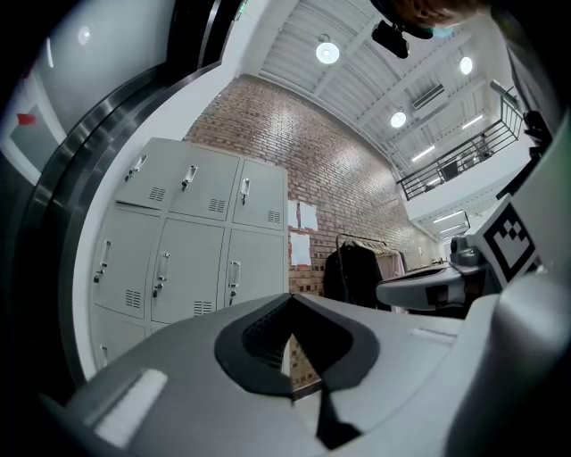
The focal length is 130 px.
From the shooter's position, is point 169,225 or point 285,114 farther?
point 285,114

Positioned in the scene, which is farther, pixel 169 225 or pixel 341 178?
pixel 341 178

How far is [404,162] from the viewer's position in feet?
11.850

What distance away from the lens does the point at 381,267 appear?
4.325 ft

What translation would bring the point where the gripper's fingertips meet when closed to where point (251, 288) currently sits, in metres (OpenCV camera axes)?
(-0.161, 0.214, 0.427)

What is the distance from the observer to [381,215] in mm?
2103

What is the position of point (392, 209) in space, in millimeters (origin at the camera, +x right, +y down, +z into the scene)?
(2230, -366, 2422)

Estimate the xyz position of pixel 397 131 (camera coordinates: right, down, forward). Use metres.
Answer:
(3.414, -2.938, 2.929)

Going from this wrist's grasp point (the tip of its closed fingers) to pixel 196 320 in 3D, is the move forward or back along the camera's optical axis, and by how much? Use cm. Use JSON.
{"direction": "back", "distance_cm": 5.1}

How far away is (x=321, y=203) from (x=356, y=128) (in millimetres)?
3317

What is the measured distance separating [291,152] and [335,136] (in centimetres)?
146.5

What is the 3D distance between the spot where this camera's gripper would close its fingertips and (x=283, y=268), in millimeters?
543

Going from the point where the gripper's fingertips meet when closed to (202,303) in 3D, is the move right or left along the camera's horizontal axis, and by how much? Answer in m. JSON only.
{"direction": "left", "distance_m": 0.337}

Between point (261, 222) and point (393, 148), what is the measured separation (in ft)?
16.929

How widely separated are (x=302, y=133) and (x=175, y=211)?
205.2cm

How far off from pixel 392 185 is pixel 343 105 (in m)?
2.451

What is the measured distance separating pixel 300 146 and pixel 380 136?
3.458 metres

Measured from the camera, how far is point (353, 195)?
6.132 ft

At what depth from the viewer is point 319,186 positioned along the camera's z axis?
158.7cm

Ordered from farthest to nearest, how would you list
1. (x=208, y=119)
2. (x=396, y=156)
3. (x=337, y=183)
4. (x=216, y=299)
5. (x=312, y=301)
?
1. (x=396, y=156)
2. (x=337, y=183)
3. (x=208, y=119)
4. (x=216, y=299)
5. (x=312, y=301)

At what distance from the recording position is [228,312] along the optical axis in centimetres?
7.2

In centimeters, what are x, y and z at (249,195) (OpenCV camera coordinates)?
(-19.6, -16.0, 67.9)

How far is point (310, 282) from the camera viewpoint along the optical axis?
3.785ft

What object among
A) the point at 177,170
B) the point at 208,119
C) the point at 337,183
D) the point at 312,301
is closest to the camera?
the point at 312,301

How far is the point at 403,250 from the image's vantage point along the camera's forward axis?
2255mm

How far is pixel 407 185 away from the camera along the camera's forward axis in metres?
3.285

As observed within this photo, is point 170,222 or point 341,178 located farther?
point 341,178
